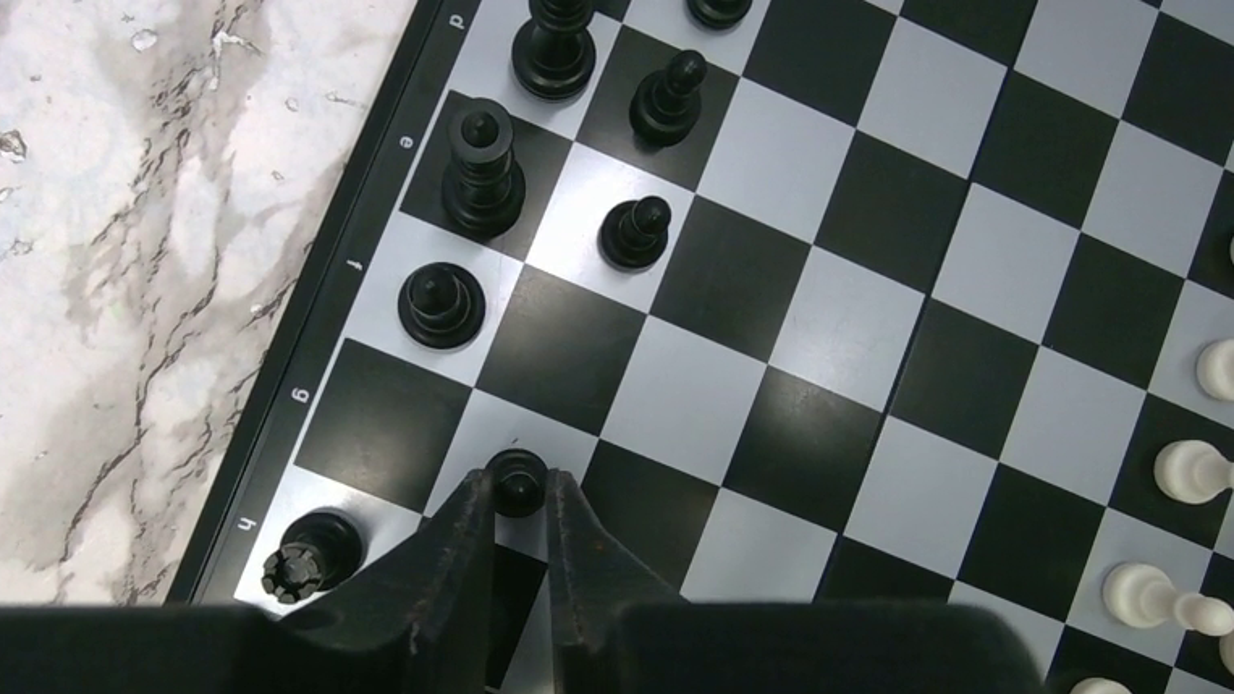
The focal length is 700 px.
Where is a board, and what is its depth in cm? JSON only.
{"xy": [849, 332], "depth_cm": 17.1}
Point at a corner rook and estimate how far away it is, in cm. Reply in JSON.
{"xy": [312, 550], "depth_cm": 13.8}
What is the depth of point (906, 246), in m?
0.173
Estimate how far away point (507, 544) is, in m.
0.163
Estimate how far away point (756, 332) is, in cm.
16.9
